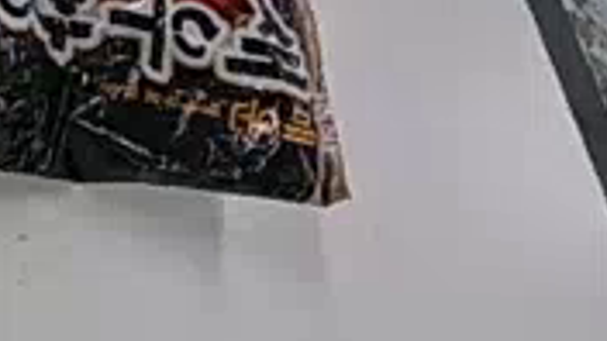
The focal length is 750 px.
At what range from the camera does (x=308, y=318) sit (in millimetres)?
316

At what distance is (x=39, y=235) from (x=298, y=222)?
0.120 m

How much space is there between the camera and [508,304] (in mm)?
402

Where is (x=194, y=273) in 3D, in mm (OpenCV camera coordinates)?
(-43, 40, 289)

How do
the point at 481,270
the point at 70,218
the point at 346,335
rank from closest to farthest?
1. the point at 70,218
2. the point at 346,335
3. the point at 481,270

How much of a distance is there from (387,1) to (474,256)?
15.6cm

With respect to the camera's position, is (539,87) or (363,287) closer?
(363,287)

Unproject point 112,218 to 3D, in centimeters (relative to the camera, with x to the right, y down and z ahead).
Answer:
(-7.2, 1.8, 27.5)

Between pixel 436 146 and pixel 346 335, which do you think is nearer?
pixel 346 335

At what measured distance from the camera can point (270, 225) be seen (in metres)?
0.324

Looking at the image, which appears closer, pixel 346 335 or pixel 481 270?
pixel 346 335

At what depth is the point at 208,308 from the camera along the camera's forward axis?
0.287 meters

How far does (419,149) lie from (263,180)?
158 millimetres

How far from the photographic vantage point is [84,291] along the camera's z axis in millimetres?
257

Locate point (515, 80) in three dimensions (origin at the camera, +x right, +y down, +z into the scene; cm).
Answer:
(13.3, -5.8, 50.3)

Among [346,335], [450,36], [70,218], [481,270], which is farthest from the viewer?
[450,36]

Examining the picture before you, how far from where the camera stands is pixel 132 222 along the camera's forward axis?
28.0cm

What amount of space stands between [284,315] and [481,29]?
27.4 cm

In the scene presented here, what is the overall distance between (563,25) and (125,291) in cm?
235.9

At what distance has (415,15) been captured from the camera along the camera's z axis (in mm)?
463

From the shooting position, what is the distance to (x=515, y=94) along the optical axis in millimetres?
494

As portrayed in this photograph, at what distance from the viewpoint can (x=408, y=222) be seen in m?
0.381

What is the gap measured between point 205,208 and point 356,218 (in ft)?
0.276
